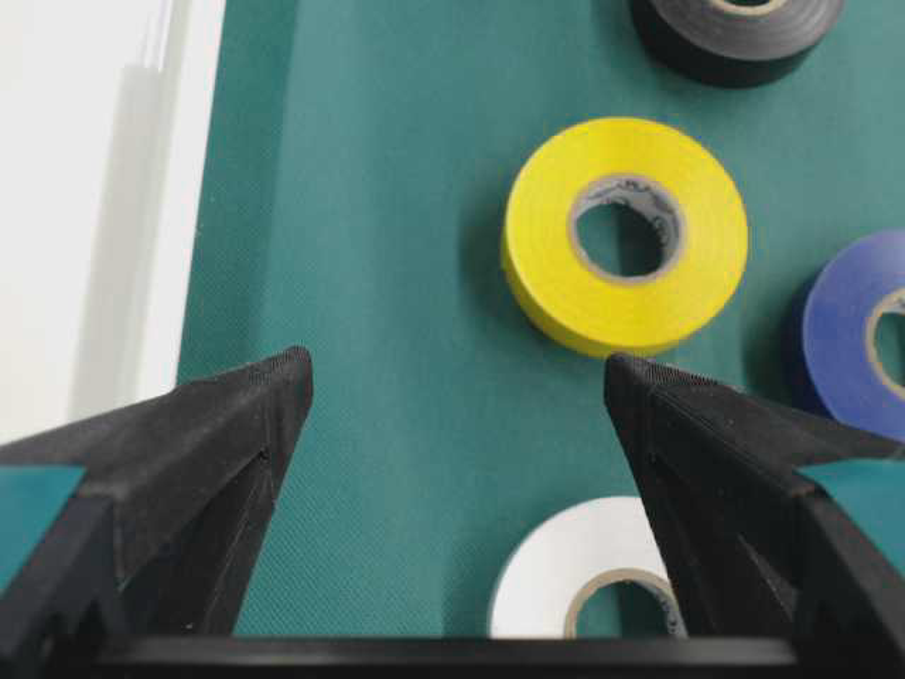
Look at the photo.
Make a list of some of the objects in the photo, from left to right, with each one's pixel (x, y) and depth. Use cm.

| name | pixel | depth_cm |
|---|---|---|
| white plastic tray | [105, 105] | 29.4 |
| white tape roll | [588, 546] | 25.0 |
| yellow tape roll | [696, 208] | 27.6 |
| black tape roll | [724, 43] | 29.3 |
| blue tape roll | [839, 372] | 26.5 |

